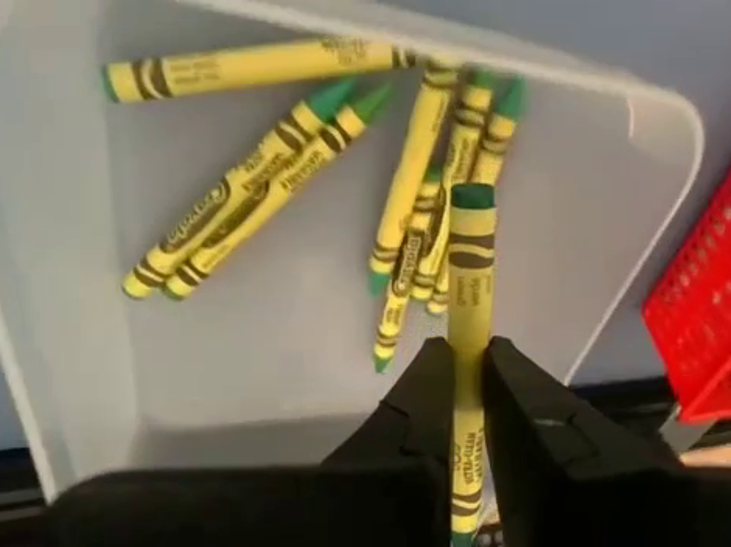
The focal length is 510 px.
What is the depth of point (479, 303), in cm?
9.4
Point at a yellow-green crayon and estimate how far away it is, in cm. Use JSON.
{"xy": [360, 111], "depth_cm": 13.5}
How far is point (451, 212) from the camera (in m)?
0.090
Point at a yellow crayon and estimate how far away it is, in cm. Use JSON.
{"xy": [198, 72], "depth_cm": 11.8}
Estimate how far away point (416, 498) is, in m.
0.035
